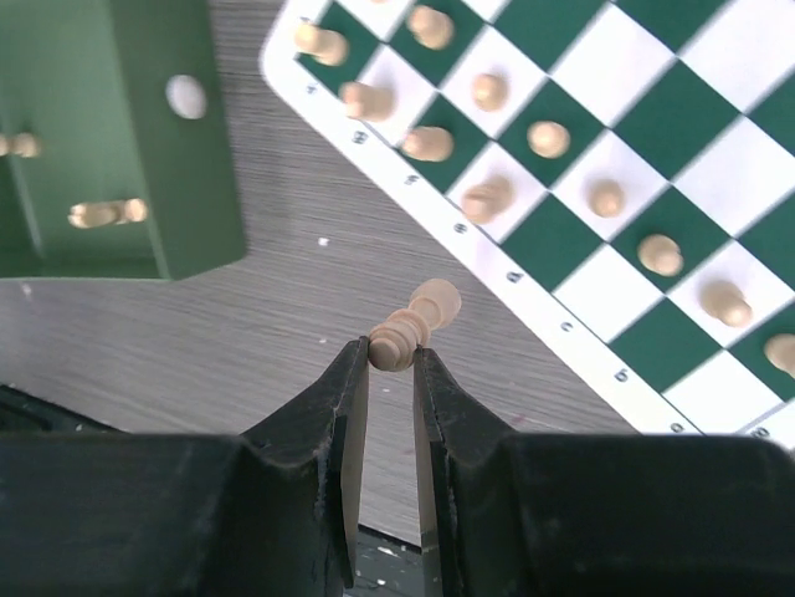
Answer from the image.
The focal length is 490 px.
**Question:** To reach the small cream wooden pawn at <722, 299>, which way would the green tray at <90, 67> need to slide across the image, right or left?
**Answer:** Right

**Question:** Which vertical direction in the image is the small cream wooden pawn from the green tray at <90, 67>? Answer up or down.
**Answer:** Down

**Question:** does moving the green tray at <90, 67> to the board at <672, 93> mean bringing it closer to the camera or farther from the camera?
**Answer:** Closer

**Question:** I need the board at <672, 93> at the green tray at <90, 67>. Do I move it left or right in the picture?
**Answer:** Left

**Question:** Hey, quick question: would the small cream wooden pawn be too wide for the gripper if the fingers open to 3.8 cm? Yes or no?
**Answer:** No

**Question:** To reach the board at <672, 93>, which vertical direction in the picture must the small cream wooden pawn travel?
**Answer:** Up

